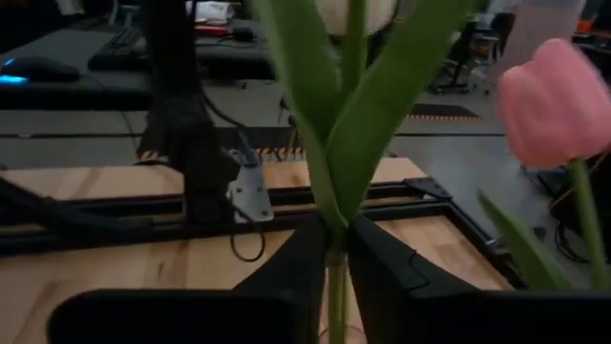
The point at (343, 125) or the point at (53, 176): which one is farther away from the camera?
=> the point at (53, 176)
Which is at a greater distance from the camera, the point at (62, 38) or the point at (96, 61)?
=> the point at (62, 38)
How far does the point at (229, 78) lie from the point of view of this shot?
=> about 68.7 cm
